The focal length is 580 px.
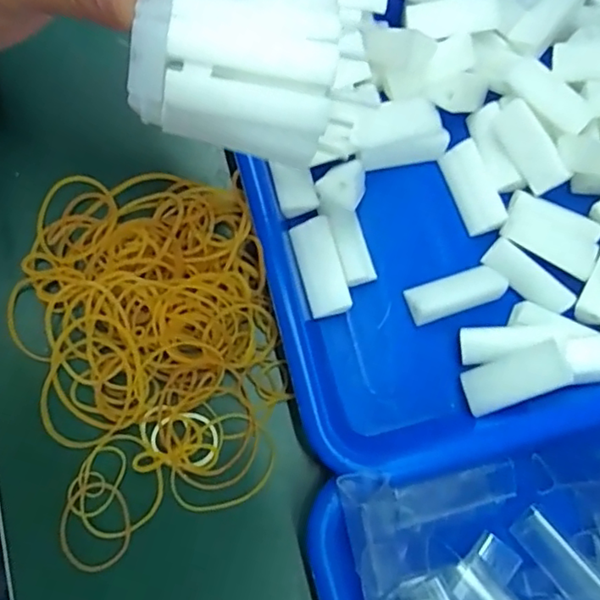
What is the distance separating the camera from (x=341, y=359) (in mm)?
276

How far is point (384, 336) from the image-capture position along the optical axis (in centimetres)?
28.0

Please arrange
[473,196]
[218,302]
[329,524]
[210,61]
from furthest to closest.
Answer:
1. [473,196]
2. [218,302]
3. [329,524]
4. [210,61]

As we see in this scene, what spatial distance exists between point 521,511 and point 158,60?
238mm

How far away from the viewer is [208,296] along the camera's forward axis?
261 mm

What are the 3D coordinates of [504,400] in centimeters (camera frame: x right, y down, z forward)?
(9.1, 4.5, 25.7)

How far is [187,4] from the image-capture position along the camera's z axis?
0.497 ft

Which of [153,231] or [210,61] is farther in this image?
[153,231]

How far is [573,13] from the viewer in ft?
1.01

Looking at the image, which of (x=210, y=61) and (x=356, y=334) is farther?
(x=356, y=334)

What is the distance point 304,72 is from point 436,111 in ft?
0.48

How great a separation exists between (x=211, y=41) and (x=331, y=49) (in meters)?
0.03

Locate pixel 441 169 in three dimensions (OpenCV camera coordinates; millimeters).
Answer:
(74, -68, 300)

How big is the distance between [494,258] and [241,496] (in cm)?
16.9

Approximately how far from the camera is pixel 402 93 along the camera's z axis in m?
0.28

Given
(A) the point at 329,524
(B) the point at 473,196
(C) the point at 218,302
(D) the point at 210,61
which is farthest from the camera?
(B) the point at 473,196

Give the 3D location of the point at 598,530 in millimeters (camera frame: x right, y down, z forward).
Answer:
(136, 105, 263)

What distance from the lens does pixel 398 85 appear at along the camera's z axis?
280 mm

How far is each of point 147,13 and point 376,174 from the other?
0.17 meters

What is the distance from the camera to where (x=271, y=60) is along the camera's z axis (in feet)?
0.51

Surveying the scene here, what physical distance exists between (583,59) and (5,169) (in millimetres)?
290

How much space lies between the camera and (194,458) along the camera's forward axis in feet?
0.87

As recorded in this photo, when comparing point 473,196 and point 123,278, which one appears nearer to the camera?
point 123,278
